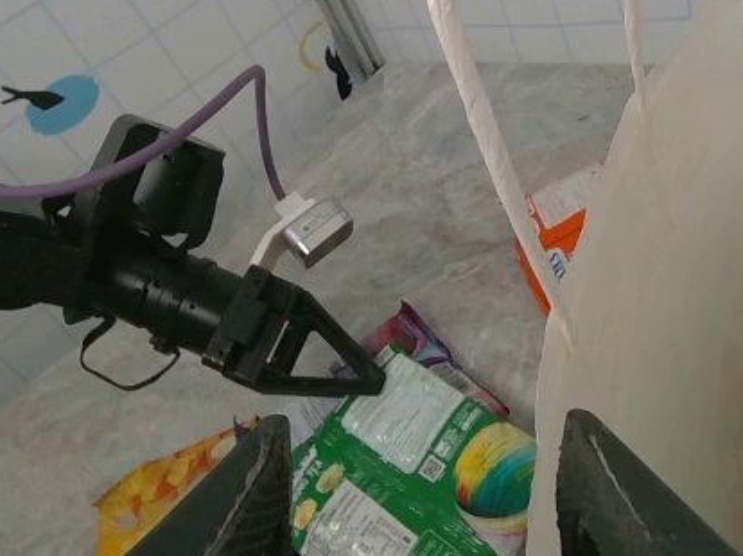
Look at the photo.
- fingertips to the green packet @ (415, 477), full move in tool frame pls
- Left by 3 millimeters, then down by 243 millimeters, then forward by 213 millimeters
